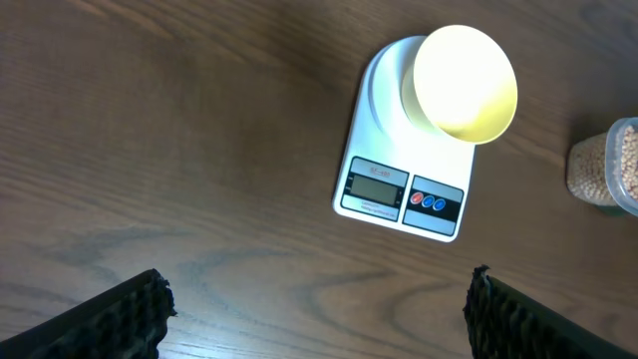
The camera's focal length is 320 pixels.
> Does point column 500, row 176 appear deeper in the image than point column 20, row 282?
Yes
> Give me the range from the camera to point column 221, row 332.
It's about 0.301 m away.
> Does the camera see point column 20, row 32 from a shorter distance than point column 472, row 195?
Yes
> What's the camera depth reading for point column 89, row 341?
Its depth is about 0.066 m.
